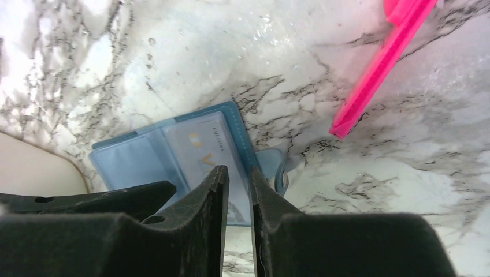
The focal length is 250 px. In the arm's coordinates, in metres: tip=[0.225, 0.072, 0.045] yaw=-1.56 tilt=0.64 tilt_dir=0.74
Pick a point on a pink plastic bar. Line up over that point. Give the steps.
Pink plastic bar: at (405, 11)
Spot straight below the gripper: (260, 149)
Offset right in the image ~ 0.071 m
Offset up in the image ~ 0.083 m
Image right, in the arm's axes = (cos(yaw), sin(yaw)) = (cos(-1.56), sin(-1.56)) = (0.011, -1.000)
Image up, in the arm's axes = (-sin(yaw), cos(yaw)) = (1.000, 0.011)
Move = offset right * image right + offset up * image up = 0.071 * (0.011, -1.000) + 0.083 * (1.000, 0.011) = (0.084, -0.070) m
Goal = tip + move = (0.225, 0.072) + (0.084, -0.070) = (0.309, 0.002) m
Distance to move = sqrt(0.084**2 + (-0.070)**2) = 0.109 m
Lined up before moving (within 0.02 m)? 0.109 >= 0.02, so no
